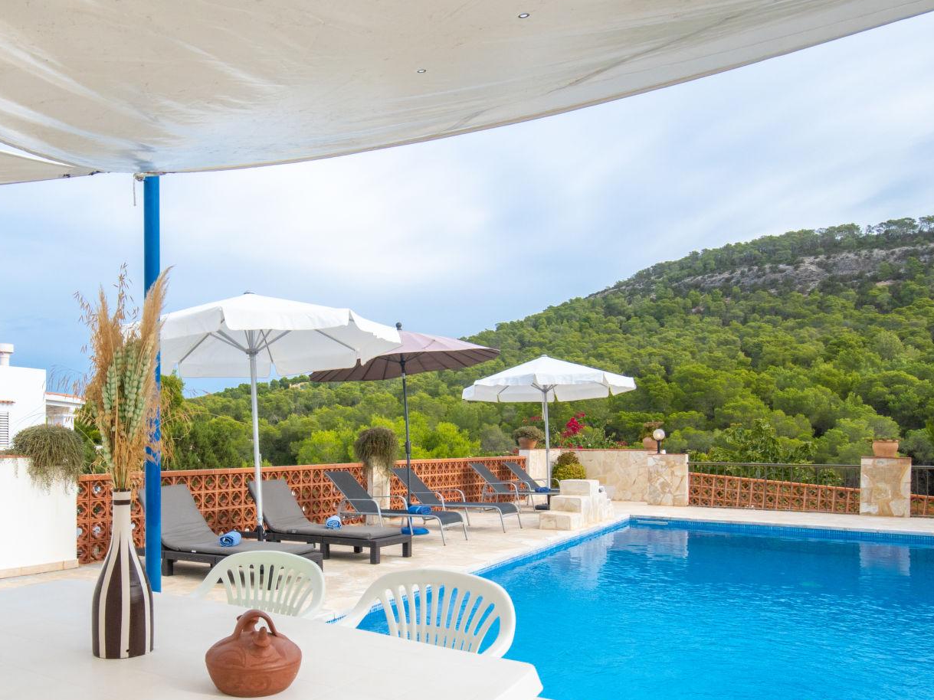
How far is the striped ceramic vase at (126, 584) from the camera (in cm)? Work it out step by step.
Endpoints: (122, 490), (121, 658)
Real size ~ 38.9 cm
Apparent size = sqrt((122 - 121)**2 + (658 - 490)**2) = 168 px
Focal length ~ 800 px
Depth = focal length * real size / apparent size = 800 * 38.9 / 168 = 185.2 cm
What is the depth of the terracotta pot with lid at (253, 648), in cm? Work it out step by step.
Endpoints: (220, 692), (283, 635)
Real size ~ 16.4 cm
Apparent size = sqrt((283 - 220)**2 + (692 - 635)**2) = 85 px
Depth = focal length * real size / apparent size = 800 * 16.4 / 85 = 154.4 cm
